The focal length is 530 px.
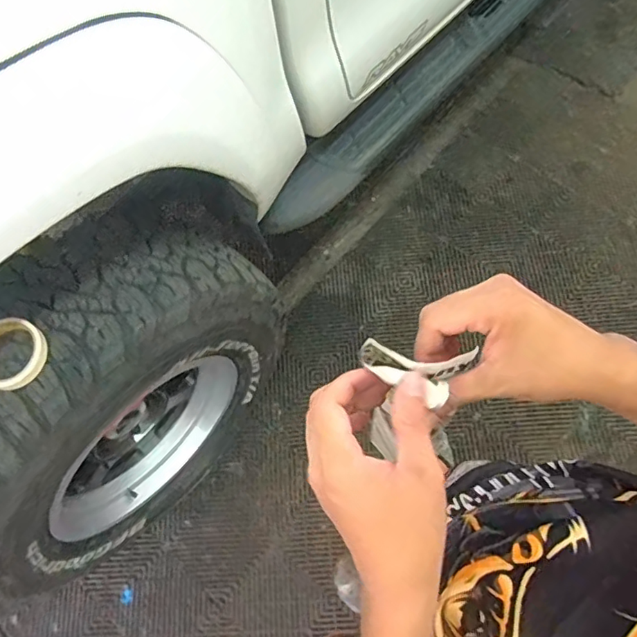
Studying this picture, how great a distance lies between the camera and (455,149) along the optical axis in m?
1.817

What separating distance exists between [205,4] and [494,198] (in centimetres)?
123.7

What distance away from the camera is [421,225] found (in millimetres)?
1653

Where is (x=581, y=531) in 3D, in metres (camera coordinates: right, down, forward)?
(0.177, 0.144, 0.363)

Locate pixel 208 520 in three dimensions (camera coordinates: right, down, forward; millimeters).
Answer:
(-286, 523, 1344)

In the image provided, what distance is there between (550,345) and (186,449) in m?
0.979

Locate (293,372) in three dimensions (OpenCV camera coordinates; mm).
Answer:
(-71, 153, 1494)

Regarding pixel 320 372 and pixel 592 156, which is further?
pixel 592 156

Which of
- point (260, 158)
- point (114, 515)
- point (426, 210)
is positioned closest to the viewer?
point (260, 158)

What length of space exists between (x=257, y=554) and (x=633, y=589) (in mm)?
1142

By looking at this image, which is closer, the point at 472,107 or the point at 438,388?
the point at 438,388

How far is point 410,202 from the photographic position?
1.661m

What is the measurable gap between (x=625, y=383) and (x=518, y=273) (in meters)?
1.385

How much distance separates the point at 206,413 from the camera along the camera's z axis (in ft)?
3.783

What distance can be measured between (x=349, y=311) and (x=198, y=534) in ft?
2.419

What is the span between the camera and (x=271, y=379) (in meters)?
1.466

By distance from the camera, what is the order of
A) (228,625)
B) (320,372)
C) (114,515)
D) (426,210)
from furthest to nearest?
1. (426,210)
2. (320,372)
3. (228,625)
4. (114,515)

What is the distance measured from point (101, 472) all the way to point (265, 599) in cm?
50.7

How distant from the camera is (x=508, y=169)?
5.432 feet

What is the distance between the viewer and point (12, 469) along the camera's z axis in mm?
678

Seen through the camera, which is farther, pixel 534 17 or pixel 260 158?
pixel 534 17

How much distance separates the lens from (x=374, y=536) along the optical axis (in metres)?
0.302

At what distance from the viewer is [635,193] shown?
61.95 inches
